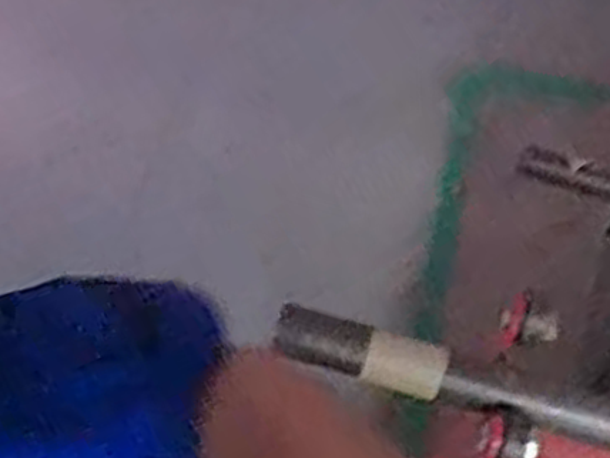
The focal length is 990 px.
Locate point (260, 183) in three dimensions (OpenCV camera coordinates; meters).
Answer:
(-0.100, -0.101, 2.199)

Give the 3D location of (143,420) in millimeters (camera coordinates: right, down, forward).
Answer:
(-51, 60, 309)

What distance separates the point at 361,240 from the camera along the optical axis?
2.21m

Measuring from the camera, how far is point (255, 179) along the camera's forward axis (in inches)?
86.77

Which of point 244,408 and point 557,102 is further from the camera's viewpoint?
point 557,102

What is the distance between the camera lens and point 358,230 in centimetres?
220.6

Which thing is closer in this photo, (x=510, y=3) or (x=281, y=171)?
(x=510, y=3)

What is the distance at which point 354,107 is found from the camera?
2139 mm

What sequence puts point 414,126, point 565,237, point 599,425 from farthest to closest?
point 414,126
point 565,237
point 599,425

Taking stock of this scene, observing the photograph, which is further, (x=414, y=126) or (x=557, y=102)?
(x=414, y=126)

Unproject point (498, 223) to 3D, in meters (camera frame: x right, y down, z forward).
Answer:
(0.352, -0.010, 1.826)

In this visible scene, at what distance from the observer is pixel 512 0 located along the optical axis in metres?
1.89

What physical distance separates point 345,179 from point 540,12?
551mm

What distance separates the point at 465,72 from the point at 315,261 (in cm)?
55.1

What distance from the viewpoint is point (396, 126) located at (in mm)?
2106

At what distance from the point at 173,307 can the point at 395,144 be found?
181.5 cm

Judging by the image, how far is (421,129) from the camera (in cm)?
209.8

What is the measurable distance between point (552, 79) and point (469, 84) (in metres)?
0.15

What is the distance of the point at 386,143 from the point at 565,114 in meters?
0.42

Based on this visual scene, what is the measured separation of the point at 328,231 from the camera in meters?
2.22

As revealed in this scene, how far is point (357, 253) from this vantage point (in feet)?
7.25

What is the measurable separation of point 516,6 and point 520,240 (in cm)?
44.5

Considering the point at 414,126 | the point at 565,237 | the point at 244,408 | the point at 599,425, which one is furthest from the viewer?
the point at 414,126
